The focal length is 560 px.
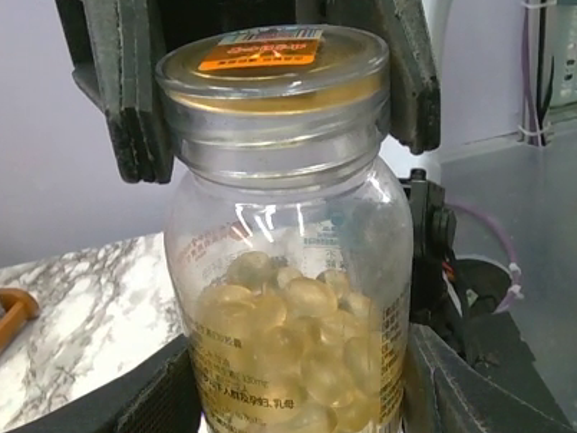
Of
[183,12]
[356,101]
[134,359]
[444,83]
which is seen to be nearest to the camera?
[356,101]

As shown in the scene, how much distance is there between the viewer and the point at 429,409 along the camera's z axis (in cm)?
9.9

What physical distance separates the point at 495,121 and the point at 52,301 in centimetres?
63.7

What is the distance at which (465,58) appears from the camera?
0.749 m

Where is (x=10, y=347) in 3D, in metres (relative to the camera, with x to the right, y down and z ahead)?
(-0.310, 0.148, 0.641)

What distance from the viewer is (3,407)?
1.837ft

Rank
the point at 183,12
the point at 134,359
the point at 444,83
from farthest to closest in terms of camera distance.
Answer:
the point at 444,83
the point at 134,359
the point at 183,12

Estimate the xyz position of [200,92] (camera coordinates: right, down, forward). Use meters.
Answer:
(-0.013, -0.018, 0.086)

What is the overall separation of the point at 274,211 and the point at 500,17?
2.403 ft

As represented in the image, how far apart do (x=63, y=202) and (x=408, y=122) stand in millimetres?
771

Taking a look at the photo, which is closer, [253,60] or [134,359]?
[253,60]

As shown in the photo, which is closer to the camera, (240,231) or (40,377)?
(240,231)

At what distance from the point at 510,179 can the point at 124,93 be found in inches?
27.17

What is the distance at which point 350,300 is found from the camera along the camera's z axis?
0.326 feet

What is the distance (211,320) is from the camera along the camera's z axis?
0.103 meters

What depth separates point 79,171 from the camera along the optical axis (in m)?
0.774

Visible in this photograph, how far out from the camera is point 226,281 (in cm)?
9.9

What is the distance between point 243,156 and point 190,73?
16mm

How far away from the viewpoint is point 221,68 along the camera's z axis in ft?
0.303

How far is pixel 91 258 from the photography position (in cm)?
76.5

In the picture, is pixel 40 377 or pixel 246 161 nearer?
pixel 246 161

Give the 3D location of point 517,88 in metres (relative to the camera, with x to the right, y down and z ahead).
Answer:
(0.317, -0.178, 0.773)

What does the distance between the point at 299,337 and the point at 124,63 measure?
0.176 ft
